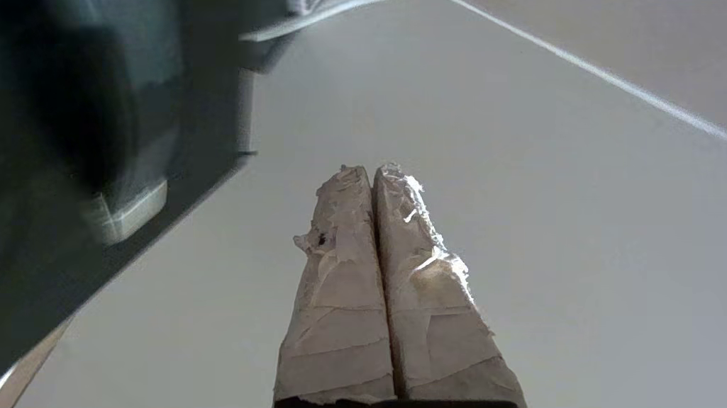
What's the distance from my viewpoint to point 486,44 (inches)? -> It's 19.1 inches away.
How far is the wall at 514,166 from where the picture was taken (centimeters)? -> Maybe 46.1 centimeters.
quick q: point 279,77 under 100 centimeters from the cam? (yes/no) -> yes
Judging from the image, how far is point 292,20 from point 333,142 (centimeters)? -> Somewhere around 15.0 centimeters.
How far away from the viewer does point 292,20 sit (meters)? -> Maybe 0.508 meters.
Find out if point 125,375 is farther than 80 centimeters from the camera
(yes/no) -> no
